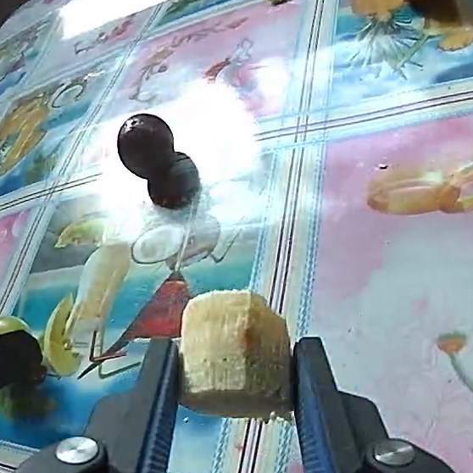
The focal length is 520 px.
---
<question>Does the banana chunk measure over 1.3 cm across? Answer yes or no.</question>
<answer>Yes.</answer>
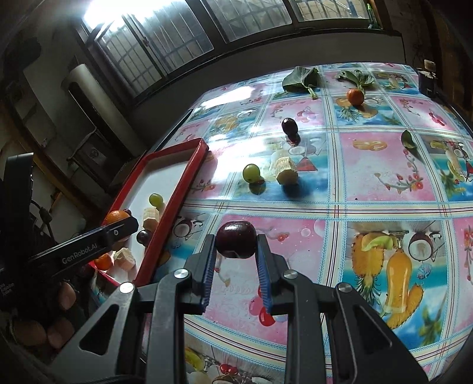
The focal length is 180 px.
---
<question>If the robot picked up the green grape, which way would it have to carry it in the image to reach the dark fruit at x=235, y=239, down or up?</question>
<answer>down</answer>
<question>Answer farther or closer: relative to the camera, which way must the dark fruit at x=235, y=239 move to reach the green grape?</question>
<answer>farther</answer>
